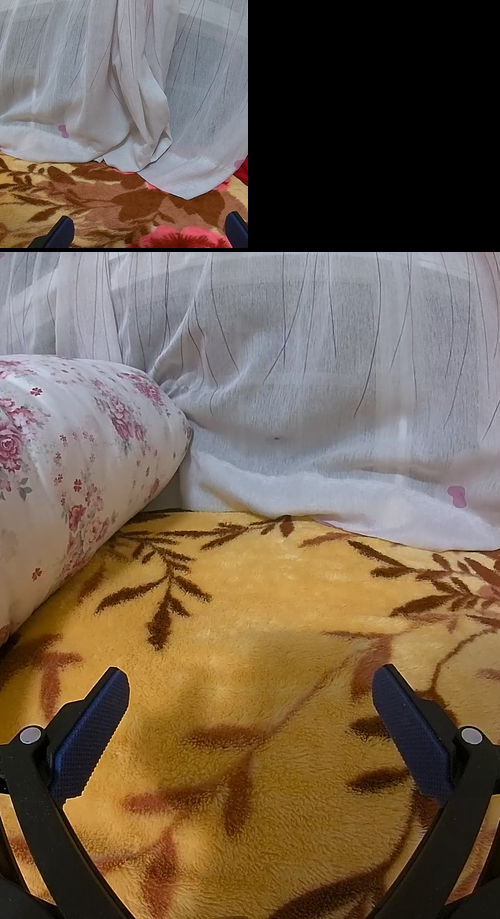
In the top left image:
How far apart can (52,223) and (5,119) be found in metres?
0.344

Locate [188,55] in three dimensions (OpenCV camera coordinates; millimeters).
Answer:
(143, -167, 404)

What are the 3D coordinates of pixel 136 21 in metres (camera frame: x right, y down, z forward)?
(0.016, -0.195, 0.313)

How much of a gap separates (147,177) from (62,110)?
0.773ft

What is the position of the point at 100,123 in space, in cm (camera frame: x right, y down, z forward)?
(-5.0, -0.3, 39.5)

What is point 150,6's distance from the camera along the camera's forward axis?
13.07 inches

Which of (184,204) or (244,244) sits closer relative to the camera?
(244,244)

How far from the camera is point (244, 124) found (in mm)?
317

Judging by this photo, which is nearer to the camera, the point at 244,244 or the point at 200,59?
the point at 244,244

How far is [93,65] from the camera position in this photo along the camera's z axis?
0.351 meters

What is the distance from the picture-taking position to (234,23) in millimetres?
362

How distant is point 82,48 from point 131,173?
0.287 metres

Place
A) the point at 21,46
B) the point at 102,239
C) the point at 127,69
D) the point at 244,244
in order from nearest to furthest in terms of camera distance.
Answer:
the point at 244,244 < the point at 102,239 < the point at 127,69 < the point at 21,46

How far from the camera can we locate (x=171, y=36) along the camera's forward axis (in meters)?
0.362

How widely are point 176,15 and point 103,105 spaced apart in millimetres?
254

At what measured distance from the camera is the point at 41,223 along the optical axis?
210mm

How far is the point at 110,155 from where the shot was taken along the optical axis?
1.351ft

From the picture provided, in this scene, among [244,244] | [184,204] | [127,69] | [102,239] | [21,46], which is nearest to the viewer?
[244,244]

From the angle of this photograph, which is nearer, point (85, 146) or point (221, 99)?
point (221, 99)

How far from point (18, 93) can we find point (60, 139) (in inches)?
6.64

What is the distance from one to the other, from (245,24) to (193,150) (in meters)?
0.345

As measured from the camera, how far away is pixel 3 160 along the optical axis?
35.9cm

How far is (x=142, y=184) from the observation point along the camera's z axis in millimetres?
340
